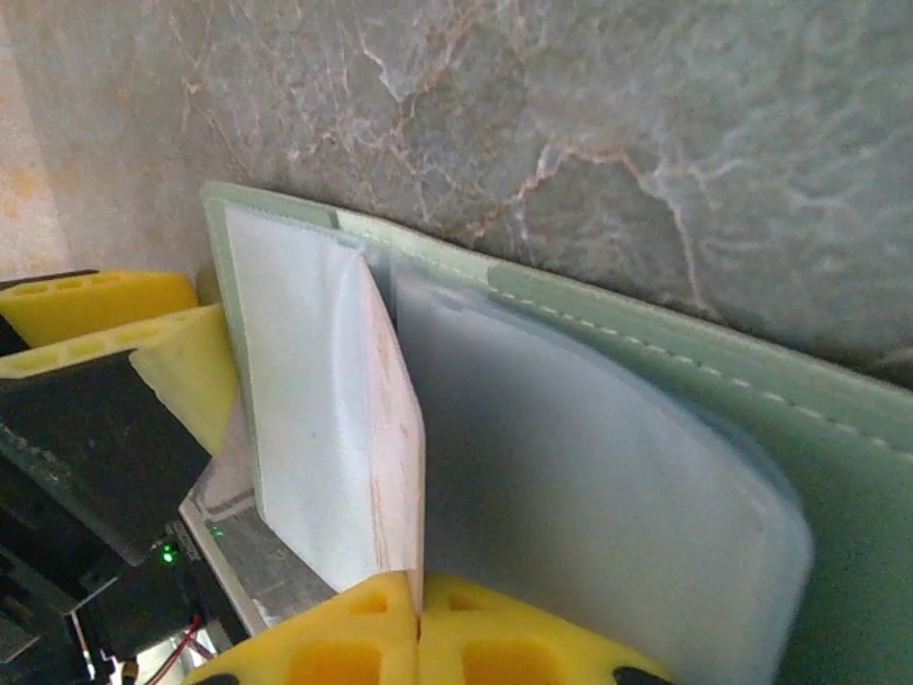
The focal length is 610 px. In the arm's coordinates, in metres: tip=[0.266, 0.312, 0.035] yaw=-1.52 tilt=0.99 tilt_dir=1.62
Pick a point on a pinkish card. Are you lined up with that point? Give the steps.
Pinkish card: at (394, 454)
Going straight down, the gripper lands at: (488, 566)
Error right in the image ≈ -0.015 m
Error up in the image ≈ 0.016 m
Image right, in the arm's axes = (cos(yaw), sin(yaw)) = (cos(-1.52), sin(-1.52)) = (0.051, -0.999)
Image up, in the arm's axes = (-sin(yaw), cos(yaw)) = (0.999, 0.051)
Move = error right × image right + error up × image up = -0.015 × (0.051, -0.999) + 0.016 × (0.999, 0.051) = (0.015, 0.016) m
New position = tip + move = (0.266, 0.312) + (0.015, 0.016) = (0.281, 0.328) m
Length of the move = √(0.015² + 0.016²) = 0.022 m
Lined up (within 0.02 m)? 0.022 ≥ 0.02, so no
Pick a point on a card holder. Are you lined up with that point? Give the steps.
Card holder: at (648, 368)
Going straight down, the gripper lands at: (488, 566)
Error right in the image ≈ 0.020 m
Error up in the image ≈ 0.043 m
Image right, in the arm's axes = (cos(yaw), sin(yaw)) = (cos(-1.52), sin(-1.52)) = (0.051, -0.999)
Image up, in the arm's axes = (-sin(yaw), cos(yaw)) = (0.999, 0.051)
Move = error right × image right + error up × image up = 0.020 × (0.051, -0.999) + 0.043 × (0.999, 0.051) = (0.044, -0.018) m
New position = tip + move = (0.266, 0.312) + (0.044, -0.018) = (0.310, 0.294) m
Length of the move = √(0.044² + (-0.018)²) = 0.048 m
Lined up (within 0.02 m)? 0.048 ≥ 0.02, so no
